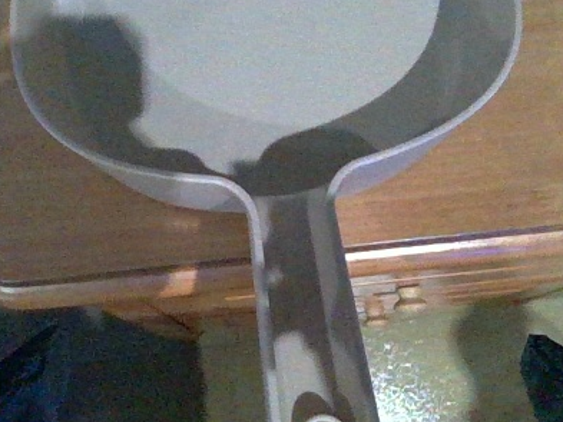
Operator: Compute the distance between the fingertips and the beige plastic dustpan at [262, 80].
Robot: 214 mm
